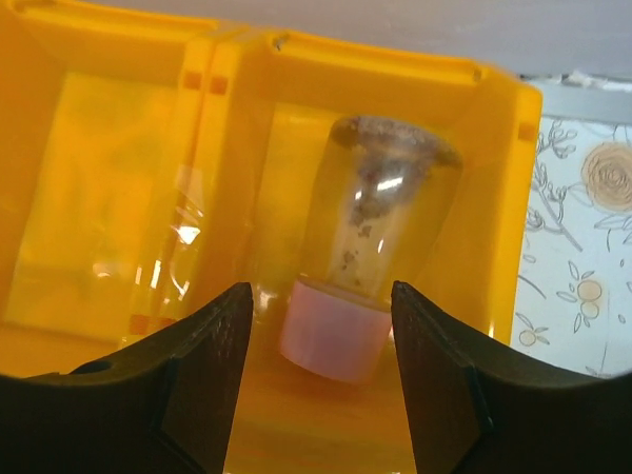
Camera distance of the point at (250, 186)? Roughly is fine. Say it as you would aloud. Answer: twenty centimetres
For this photo, is the point at (371, 62) or the orange tray at (113, 193) closer to the camera? Answer: the point at (371, 62)
Distance of the point at (454, 428) from camera < 4 centimetres? Answer: no
depth of the point at (426, 176) relative to the point at (174, 114), how much more
Roughly is fine. Say it as you would aloud. Answer: three centimetres
Tell me the distance from the viewpoint to the point at (456, 276). Roughly is fine. Say it as you would aloud. Answer: sixteen centimetres
Determine the distance from the point at (174, 114) to the orange tray at (113, 193). Roughly is fine. Say it as you would aloud. Answer: ten centimetres
Say the depth of the point at (601, 349). Roughly is fine. Say it as you would aloud. Answer: twenty-one centimetres
